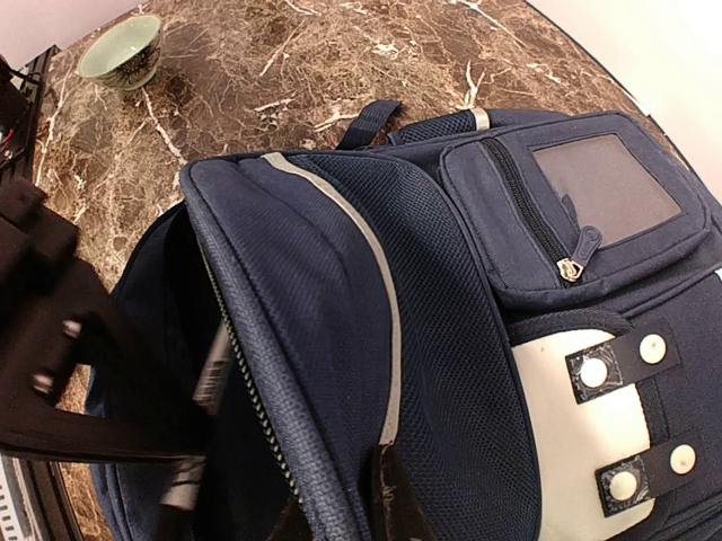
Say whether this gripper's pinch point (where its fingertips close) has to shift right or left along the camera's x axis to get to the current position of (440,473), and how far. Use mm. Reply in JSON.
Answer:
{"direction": "right", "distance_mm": 32}

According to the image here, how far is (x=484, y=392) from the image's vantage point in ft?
0.486

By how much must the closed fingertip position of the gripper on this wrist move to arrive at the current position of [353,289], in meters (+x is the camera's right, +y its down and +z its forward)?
(0.001, -0.046, 0.037)

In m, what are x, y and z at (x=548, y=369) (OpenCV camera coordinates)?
(0.093, 0.046, 0.162)

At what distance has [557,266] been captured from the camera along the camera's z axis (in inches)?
7.03

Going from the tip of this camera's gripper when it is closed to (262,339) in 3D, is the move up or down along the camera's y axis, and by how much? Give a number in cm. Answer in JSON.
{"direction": "up", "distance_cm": 3.7}

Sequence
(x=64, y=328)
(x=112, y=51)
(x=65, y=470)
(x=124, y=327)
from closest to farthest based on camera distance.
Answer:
1. (x=64, y=328)
2. (x=124, y=327)
3. (x=65, y=470)
4. (x=112, y=51)

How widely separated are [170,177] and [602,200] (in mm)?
361

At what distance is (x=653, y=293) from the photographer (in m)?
0.159

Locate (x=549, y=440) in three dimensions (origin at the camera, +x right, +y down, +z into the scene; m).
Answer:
(0.092, 0.078, 0.151)

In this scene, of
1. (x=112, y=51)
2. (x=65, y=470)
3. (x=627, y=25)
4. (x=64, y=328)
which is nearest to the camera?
(x=64, y=328)

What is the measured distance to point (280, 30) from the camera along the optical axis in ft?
1.354

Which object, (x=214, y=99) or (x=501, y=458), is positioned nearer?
(x=501, y=458)

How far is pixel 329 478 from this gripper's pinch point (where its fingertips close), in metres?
0.028

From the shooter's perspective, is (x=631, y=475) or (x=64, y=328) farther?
(x=631, y=475)

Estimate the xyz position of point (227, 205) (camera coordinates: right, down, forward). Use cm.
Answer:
(-3.7, -2.0, 11.1)

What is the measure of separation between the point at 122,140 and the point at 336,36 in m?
0.275

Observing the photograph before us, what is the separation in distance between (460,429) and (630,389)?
0.091 metres

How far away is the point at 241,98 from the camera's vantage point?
371 mm

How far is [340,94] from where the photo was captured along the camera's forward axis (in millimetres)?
361

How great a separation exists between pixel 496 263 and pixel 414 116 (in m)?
0.213

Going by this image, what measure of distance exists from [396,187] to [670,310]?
6.44 inches

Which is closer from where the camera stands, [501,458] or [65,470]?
[501,458]

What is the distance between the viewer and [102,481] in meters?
0.137

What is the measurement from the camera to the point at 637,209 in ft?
0.620

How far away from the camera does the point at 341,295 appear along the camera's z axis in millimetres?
121

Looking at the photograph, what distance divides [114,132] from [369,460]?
45.6 centimetres
